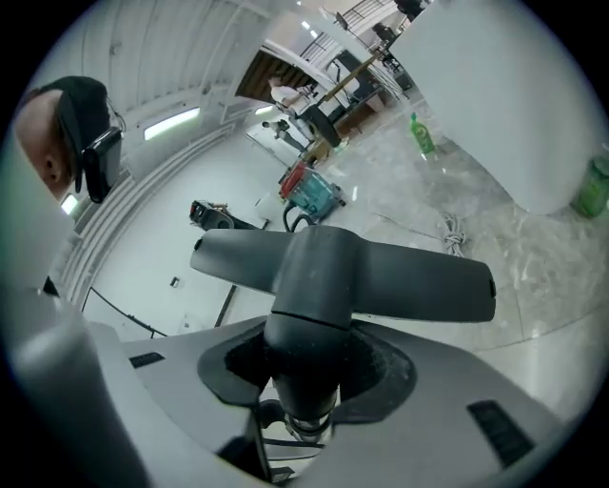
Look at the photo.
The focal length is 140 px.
At what distance from the camera does the spot at pixel (x=423, y=202) appear?
roughly 0.51 m
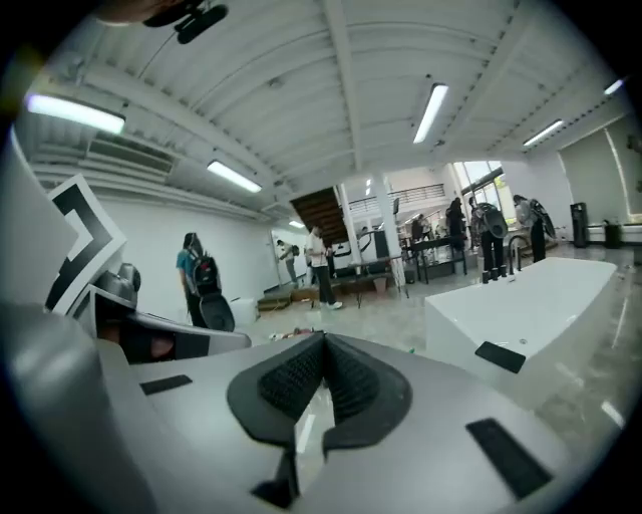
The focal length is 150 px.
At what distance from the camera does the spot at pixel (x=344, y=146) appear?
roughly 2.52 m
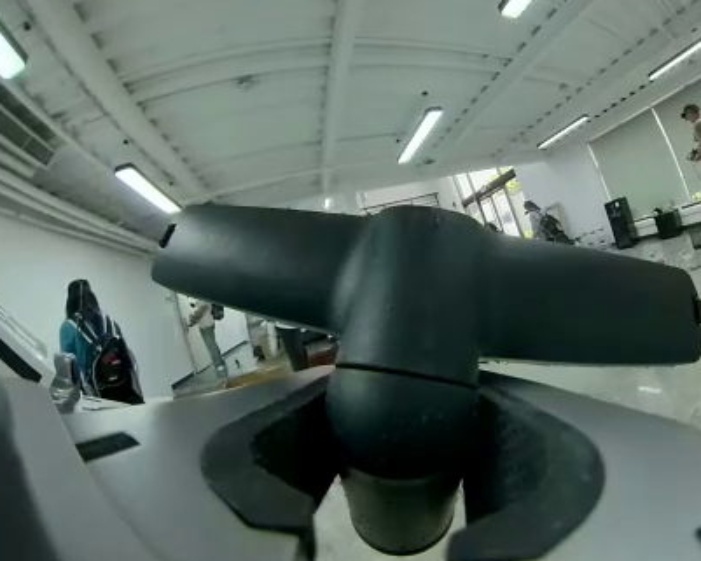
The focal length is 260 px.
At what distance from the camera does the spot at pixel (x=242, y=123) appear?
roughly 2.41 m
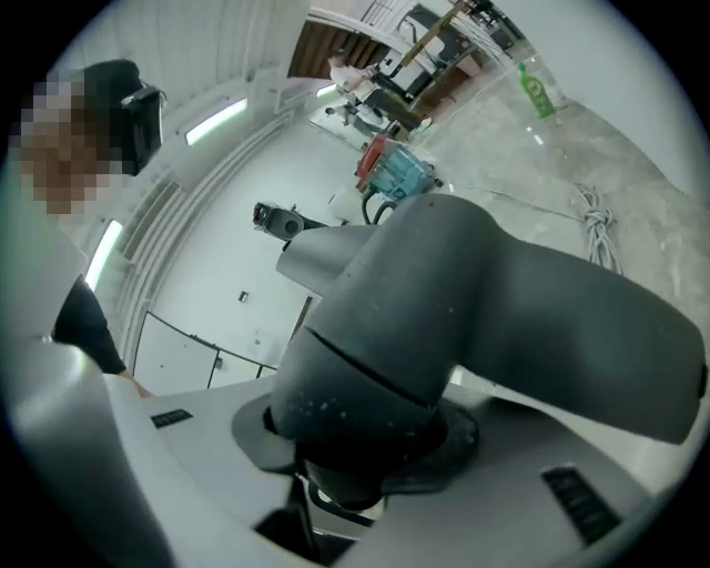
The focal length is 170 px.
At what distance from the camera does the spot at pixel (x=352, y=154) appear?
roughly 4.04 m
